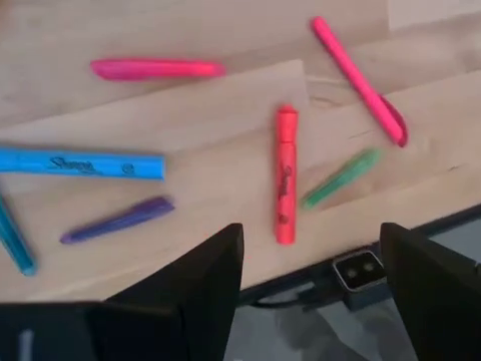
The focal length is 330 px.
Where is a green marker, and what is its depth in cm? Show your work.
Position in the image: (340, 177)
Edge pixels: (303, 201), (380, 152)
Apparent span = √((380 − 303)² + (201 − 152)²) = 91 px
Actual span ≈ 8.6 cm
Depth = focal length × actual span / apparent span = 330 × 8.6 / 91 = 31.2 cm
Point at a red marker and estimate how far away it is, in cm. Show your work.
Position in the image: (287, 172)
Edge pixels: (285, 244), (287, 105)
Apparent span = √((287 − 285)² + (244 − 105)²) = 139 px
Actual span ≈ 12.2 cm
Depth = focal length × actual span / apparent span = 330 × 12.2 / 139 = 29.0 cm
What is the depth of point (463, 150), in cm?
33.4
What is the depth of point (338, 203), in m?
0.32
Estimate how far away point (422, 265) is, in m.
0.08
